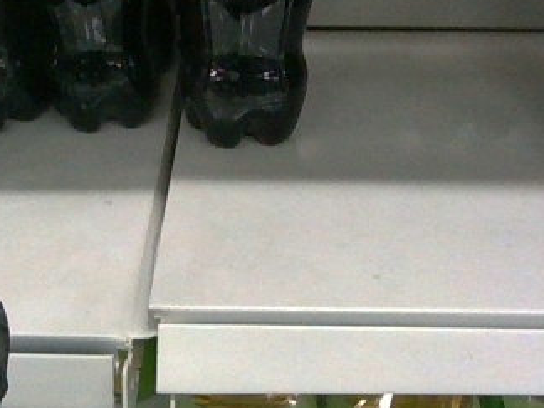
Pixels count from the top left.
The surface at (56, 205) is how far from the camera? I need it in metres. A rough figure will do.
The camera is 0.37 metres from the surface at (56, 205).
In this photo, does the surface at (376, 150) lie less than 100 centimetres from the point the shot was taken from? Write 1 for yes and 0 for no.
1
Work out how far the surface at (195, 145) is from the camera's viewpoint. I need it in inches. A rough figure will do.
It's roughly 16 inches from the lens.
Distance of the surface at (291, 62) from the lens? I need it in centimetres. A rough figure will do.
40 centimetres or so.
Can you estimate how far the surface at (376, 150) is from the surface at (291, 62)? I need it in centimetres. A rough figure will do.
I'd say 8 centimetres.
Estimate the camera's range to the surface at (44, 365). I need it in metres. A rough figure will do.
0.29 metres, roughly.
